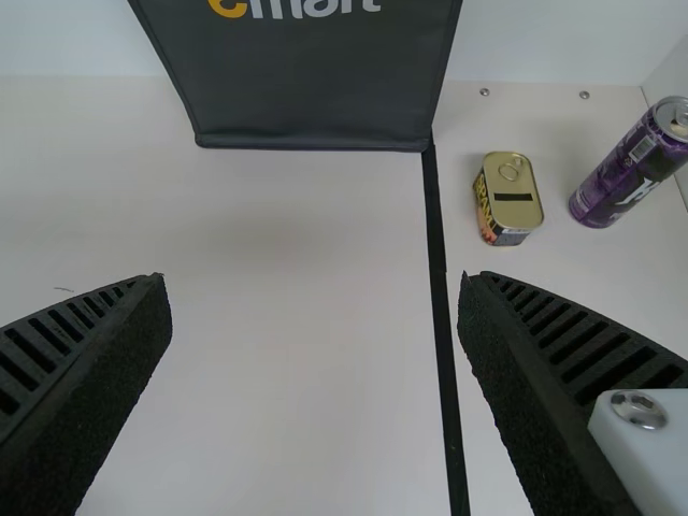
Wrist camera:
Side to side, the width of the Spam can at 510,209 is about 65 millimetres.
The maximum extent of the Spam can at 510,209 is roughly 110 millimetres.
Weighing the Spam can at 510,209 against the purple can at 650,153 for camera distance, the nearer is the purple can.
